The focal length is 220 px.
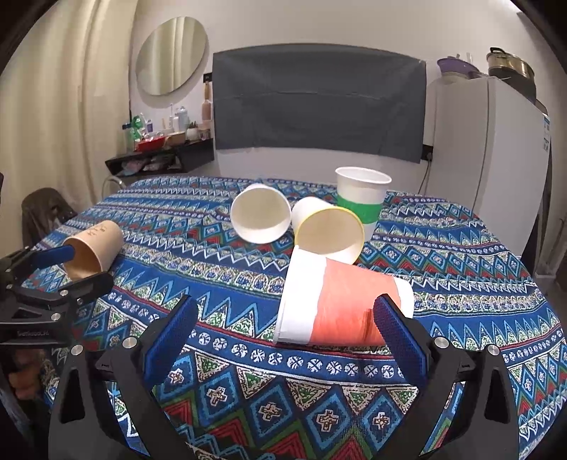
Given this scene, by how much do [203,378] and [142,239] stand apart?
24.7 cm

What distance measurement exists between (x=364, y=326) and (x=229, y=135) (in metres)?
1.217

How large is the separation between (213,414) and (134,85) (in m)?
1.746

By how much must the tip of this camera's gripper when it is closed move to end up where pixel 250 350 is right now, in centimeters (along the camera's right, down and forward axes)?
(-2.5, 5.1, 1.9)

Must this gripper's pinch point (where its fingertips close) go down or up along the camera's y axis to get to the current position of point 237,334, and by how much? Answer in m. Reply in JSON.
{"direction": "down", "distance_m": 0.043}

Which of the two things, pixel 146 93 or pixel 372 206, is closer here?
pixel 372 206

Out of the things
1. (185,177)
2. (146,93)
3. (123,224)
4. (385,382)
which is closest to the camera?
(385,382)

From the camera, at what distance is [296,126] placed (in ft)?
3.340

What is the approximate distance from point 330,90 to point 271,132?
0.383m

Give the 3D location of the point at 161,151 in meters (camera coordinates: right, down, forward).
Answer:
(-0.626, -0.437, 0.941)

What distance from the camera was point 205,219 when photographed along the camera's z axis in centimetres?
32.8

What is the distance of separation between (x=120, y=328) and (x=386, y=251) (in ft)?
1.049

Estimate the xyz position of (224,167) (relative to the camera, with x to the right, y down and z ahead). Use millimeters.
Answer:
(-339, -402, 1210)

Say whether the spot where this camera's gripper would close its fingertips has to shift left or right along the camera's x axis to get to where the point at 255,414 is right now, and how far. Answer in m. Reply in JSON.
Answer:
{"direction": "left", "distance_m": 0.018}

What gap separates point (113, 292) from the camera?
0.610 feet

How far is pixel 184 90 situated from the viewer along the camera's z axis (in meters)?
0.998

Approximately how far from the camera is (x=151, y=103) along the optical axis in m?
1.042

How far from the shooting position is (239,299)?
0.641 feet

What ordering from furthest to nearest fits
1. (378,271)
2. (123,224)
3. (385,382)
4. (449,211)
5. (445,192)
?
1. (445,192)
2. (449,211)
3. (123,224)
4. (378,271)
5. (385,382)

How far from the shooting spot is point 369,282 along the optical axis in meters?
0.133

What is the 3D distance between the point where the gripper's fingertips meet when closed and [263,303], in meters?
0.070

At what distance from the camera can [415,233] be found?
0.308 meters

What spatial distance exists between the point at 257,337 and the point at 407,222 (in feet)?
1.045

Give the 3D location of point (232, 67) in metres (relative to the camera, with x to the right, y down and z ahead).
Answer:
(-0.272, -0.924, 0.905)

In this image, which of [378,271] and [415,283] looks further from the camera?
[378,271]

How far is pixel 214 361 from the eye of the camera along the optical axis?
0.138 metres

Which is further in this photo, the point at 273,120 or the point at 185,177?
the point at 273,120
